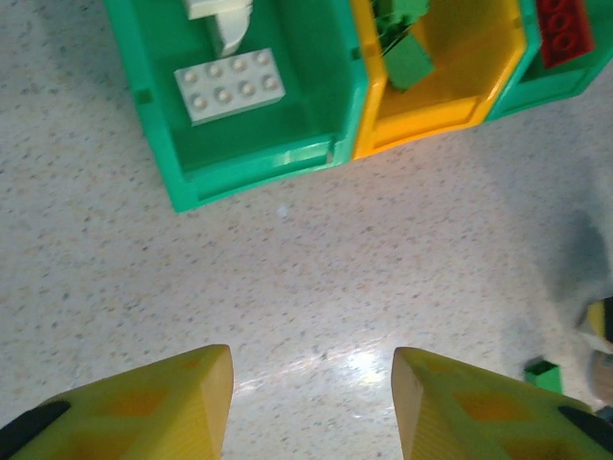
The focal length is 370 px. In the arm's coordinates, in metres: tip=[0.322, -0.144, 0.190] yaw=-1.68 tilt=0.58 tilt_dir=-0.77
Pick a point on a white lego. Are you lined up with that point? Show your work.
White lego: pixel (226, 86)
Spot straight below the gripper: (217, 272)
Gap right in the picture ≈ 0.003 m
Gap up in the picture ≈ 0.121 m
Picture right, in the arm's axes = (cos(yaw), sin(yaw)) = (cos(-1.68), sin(-1.68)) = (-0.109, -0.994)
Picture up, in the arm's axes = (-sin(yaw), cos(yaw)) = (0.994, -0.109)
Move = gap right × picture right + gap up × picture up = 0.003 × (-0.109, -0.994) + 0.121 × (0.994, -0.109) = (0.120, -0.016) m
New position = tip + move = (0.322, -0.144) + (0.120, -0.016) = (0.442, -0.160) m
Distance to move = √(0.120² + (-0.016)²) = 0.121 m
Lined up (within 0.02 m)? 0.121 ≥ 0.02, so no
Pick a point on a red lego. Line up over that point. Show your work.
Red lego: pixel (562, 18)
Spot straight below the gripper: (217, 272)
Gap right in the picture ≈ 0.269 m
Gap up in the picture ≈ 0.199 m
Picture right, in the arm's axes = (cos(yaw), sin(yaw)) = (cos(-1.68), sin(-1.68)) = (-0.109, -0.994)
Picture up, in the arm's axes = (-sin(yaw), cos(yaw)) = (0.994, -0.109)
Move = gap right × picture right + gap up × picture up = 0.269 × (-0.109, -0.994) + 0.199 × (0.994, -0.109) = (0.168, -0.289) m
New position = tip + move = (0.322, -0.144) + (0.168, -0.289) = (0.490, -0.433) m
Distance to move = √(0.168² + (-0.289)²) = 0.334 m
Lined up to begin with (within 0.02 m)? 0.334 ≥ 0.02, so no
